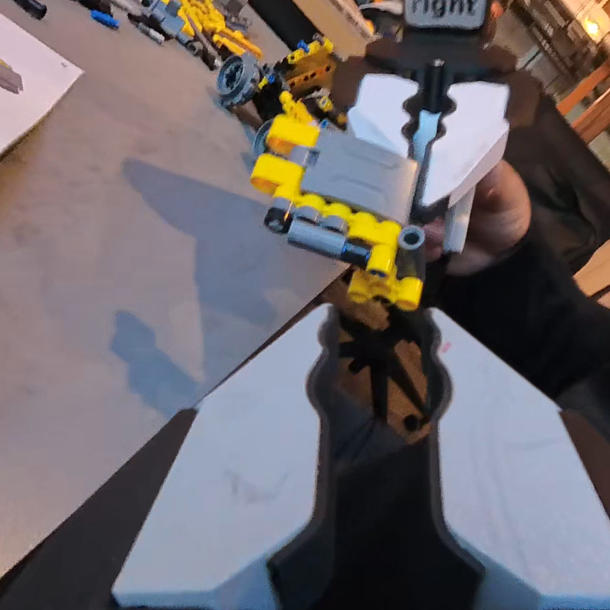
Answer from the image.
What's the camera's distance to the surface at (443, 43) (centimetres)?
Its depth is about 25.6 cm.
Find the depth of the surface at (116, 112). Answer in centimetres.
I'd estimate 28.0 cm.
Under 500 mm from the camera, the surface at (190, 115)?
yes
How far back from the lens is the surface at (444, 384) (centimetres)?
9.7 cm.
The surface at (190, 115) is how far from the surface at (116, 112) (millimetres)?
74 mm or so.
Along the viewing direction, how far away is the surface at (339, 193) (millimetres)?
152 mm.
